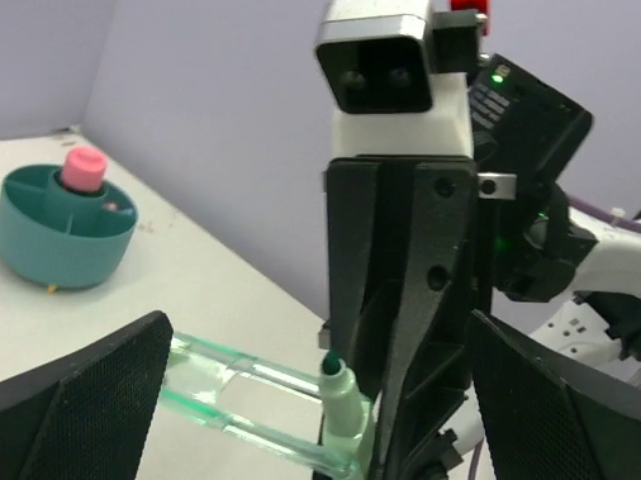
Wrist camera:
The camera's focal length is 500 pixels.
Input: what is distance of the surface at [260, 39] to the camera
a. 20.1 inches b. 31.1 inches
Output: b
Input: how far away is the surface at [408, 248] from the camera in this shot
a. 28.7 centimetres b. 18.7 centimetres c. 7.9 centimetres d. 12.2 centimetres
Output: b
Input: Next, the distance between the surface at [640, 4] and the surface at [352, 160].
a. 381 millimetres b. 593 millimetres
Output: b
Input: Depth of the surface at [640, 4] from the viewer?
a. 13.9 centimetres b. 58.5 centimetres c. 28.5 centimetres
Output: b
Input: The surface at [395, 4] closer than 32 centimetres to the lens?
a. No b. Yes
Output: b
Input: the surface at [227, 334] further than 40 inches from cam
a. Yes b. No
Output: b
